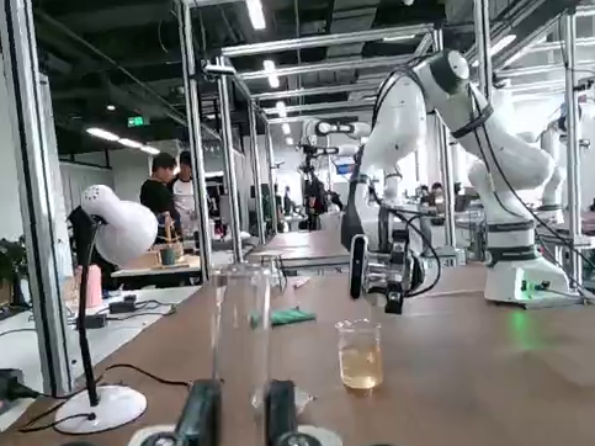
What is the distance between the camera and point (128, 371) in metres?
0.917 m.
Calculate the distance from point (461, 74) to point (329, 281). In metres, please.
0.920 m.
Tell me the distance from the viewpoint to point (461, 74). In metres, please.
1.123 m.
Say the depth of point (329, 281). In metres, please.
1.810 m.
What is the depth value of point (153, 387) in metres?
0.819 m.
What's the camera's distance to point (138, 421) in metres?
0.684 m.
